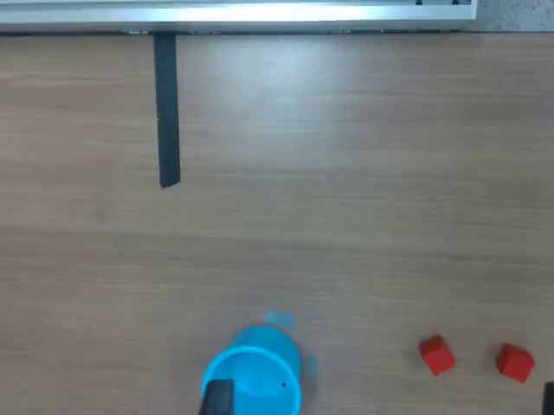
**Is the camera closer to the spot at pixel column 119, row 218 than to the spot at pixel column 120, row 22?**
No

**Give me the depth of the spot at pixel column 59, row 21. Round it.**
48 cm

**Estimate the camera's range to the spot at pixel column 189, row 44. Round it.**
54 cm

**What distance separates the spot at pixel column 101, row 114 from the camera? Round it.**
57 cm

**please estimate depth for the spot at pixel column 333, row 42
Round it.**
52 cm

**What's the depth of the spot at pixel column 380, row 132 in this frame? Round it.**
53 cm

